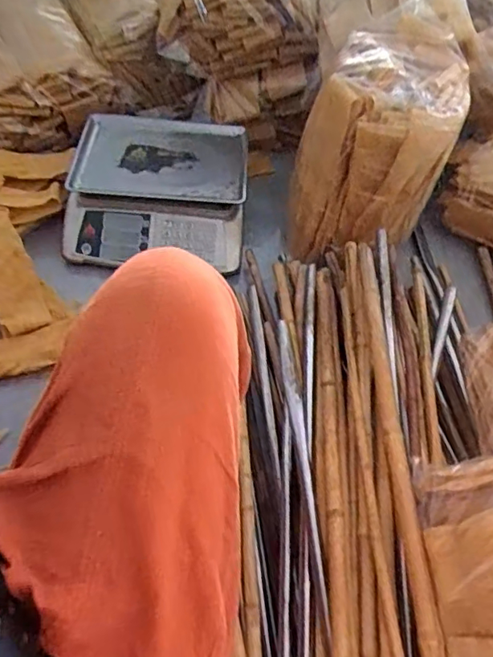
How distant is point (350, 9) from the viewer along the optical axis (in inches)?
39.35

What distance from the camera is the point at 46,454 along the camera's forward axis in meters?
0.388

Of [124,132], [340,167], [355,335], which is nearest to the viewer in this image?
[355,335]

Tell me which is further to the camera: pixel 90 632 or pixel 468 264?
pixel 468 264

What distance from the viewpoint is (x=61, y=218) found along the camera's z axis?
103.2cm

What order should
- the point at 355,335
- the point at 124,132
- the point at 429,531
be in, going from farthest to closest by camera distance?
the point at 124,132
the point at 355,335
the point at 429,531

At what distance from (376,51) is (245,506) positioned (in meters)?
0.757

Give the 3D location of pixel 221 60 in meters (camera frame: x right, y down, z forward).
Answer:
(-0.056, -0.589, 1.159)

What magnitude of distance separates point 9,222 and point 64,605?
81.0cm

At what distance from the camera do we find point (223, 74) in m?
1.198

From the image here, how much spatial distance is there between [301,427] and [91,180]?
2.129 ft

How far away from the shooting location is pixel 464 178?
3.498ft

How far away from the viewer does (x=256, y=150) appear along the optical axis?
4.086 feet

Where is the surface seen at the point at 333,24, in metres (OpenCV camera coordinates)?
(0.167, -0.583, 1.011)

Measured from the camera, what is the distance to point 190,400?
0.373 meters

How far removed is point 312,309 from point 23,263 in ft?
1.711

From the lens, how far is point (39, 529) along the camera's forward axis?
369mm

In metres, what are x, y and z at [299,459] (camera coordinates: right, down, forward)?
(0.075, 0.186, 0.747)

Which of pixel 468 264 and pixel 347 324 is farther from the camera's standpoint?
pixel 468 264

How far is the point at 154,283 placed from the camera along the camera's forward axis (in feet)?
1.307

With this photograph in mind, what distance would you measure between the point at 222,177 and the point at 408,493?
0.675 meters

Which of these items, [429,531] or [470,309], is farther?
[470,309]

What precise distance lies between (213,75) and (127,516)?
1.088 metres
